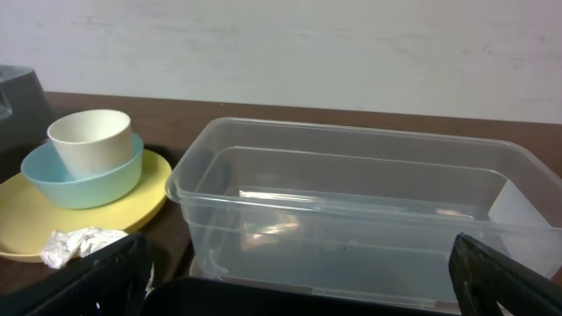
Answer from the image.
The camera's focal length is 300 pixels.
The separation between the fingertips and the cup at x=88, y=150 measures 296 mm.
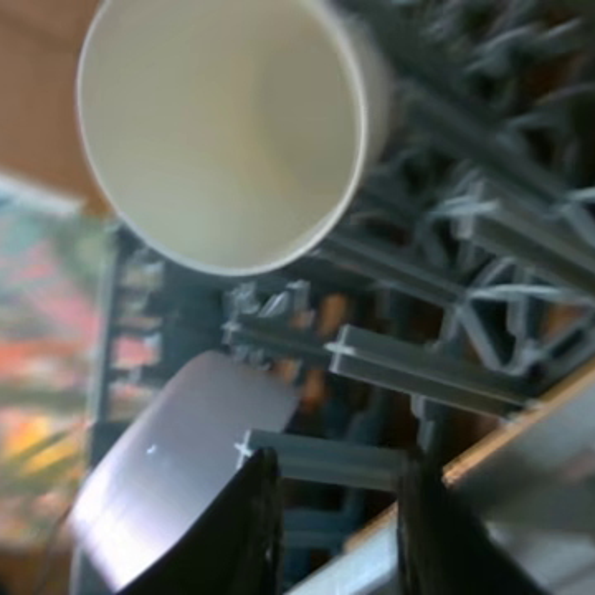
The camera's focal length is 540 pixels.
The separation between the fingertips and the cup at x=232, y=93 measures 112 mm.
